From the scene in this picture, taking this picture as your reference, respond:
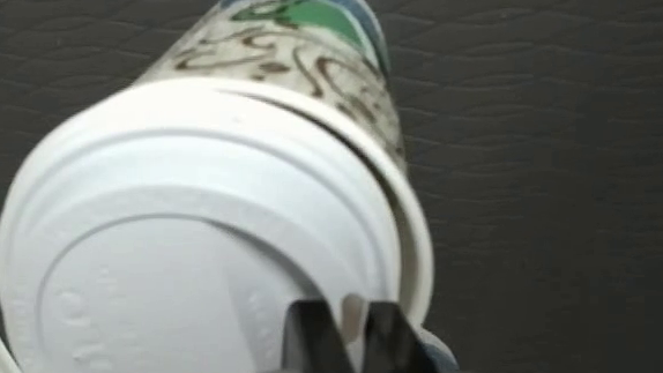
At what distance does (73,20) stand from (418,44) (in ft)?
0.372

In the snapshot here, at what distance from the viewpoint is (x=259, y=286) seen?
0.544ft

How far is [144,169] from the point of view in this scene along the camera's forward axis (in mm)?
159

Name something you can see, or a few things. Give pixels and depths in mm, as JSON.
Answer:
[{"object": "white lid", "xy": [170, 256], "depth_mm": 163}]

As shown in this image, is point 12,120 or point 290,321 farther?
point 12,120

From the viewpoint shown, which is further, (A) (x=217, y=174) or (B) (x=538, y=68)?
(B) (x=538, y=68)

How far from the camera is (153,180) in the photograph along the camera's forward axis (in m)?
0.158

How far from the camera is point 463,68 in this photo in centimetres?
28.0

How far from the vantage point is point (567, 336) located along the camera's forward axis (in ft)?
1.067

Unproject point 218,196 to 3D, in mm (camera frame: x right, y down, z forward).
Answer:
(-21, 2, 159)

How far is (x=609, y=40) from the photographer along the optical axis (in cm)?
27.2

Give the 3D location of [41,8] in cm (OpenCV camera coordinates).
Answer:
(-9.8, -6.0, 28.2)

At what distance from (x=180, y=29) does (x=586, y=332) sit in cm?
18.1

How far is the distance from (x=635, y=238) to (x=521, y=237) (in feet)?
0.117

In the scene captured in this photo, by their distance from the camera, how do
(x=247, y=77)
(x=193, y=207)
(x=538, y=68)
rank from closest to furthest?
(x=193, y=207) < (x=247, y=77) < (x=538, y=68)

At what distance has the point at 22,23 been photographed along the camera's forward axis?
285 mm

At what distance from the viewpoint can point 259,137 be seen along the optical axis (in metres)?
0.164

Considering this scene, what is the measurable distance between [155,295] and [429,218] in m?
0.158
